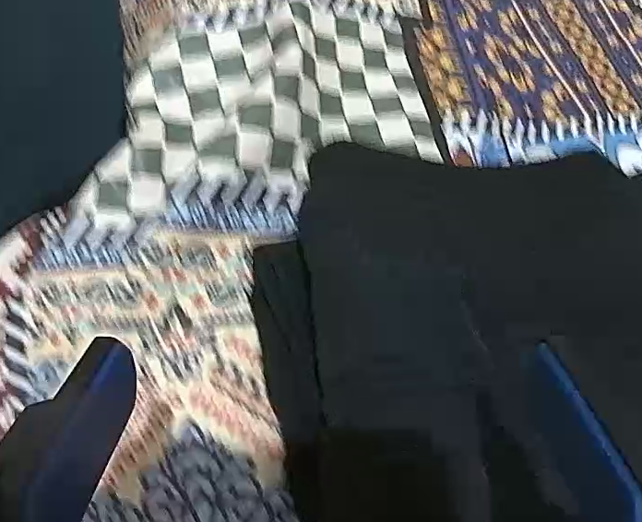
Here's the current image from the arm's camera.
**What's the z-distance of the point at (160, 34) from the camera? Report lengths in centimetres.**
25.7 cm

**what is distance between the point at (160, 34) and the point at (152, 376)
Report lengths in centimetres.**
16.9 cm

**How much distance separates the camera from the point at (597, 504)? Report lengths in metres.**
0.078 m

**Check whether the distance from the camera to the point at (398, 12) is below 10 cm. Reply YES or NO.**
NO

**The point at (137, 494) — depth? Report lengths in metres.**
0.162 m

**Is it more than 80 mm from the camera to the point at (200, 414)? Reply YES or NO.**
YES

